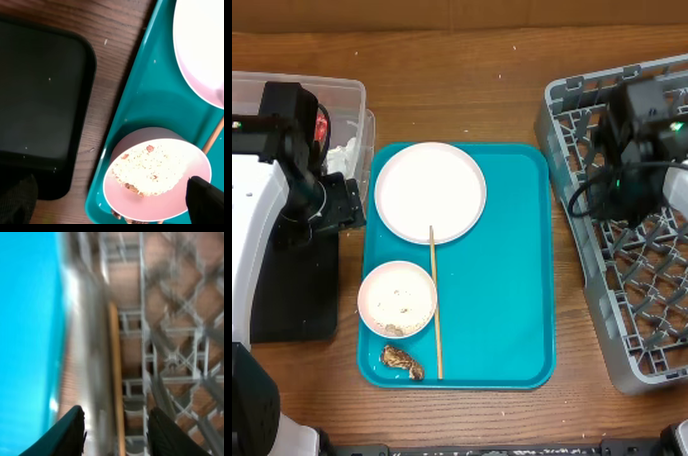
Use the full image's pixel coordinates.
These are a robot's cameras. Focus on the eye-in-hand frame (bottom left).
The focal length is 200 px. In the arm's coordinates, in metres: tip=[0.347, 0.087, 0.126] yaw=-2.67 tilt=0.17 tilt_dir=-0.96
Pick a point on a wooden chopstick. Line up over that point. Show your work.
Wooden chopstick: pixel (115, 356)
Spot straight below the gripper: (118, 348)
Gap right in the picture ~ -0.003 m
Gap up in the picture ~ -0.008 m
Picture right, in the arm's axes = (cos(yaw), sin(yaw)) = (cos(-2.67), sin(-2.67)) = (-0.891, -0.454)
Picture up, in the arm's axes = (-sin(yaw), cos(yaw)) = (0.454, -0.891)
Move = gap right * picture right + gap up * picture up = -0.003 * (-0.891, -0.454) + (-0.008) * (0.454, -0.891) = (-0.001, 0.008) m
Goal = tip + move = (0.347, 0.087) + (-0.001, 0.008) = (0.346, 0.095) m
Length of the move = sqrt((-0.001)**2 + 0.008**2) = 0.008 m
Lined up already (within 0.02 m)? 0.008 < 0.02, so yes
